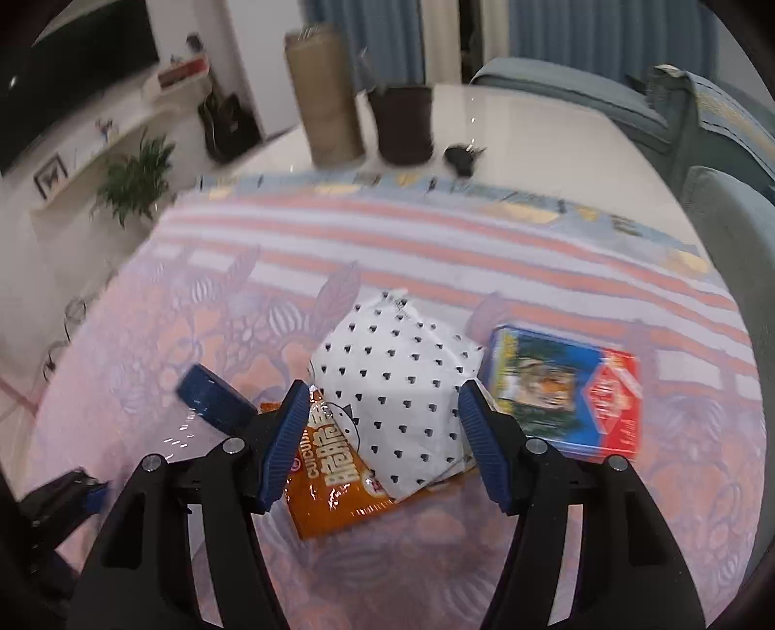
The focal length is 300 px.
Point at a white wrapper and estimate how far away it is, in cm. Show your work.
Position in the image: (393, 388)
Opposite edges: (341, 431), (477, 344)
Size in the image = √((477 − 341)² + (431 − 344)²) = 161 px
True size ≈ 7.7 cm
Distance from the camera = focal length × true size ÷ size in the image = 300 × 7.7 ÷ 161 = 14.3 cm
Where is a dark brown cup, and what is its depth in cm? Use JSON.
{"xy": [402, 126], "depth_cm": 27.5}
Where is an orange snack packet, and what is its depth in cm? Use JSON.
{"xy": [334, 480], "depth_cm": 11.8}
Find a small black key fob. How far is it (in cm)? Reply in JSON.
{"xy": [460, 157], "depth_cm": 29.7}
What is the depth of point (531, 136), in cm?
36.0
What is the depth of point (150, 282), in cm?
24.6
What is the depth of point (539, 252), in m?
0.20
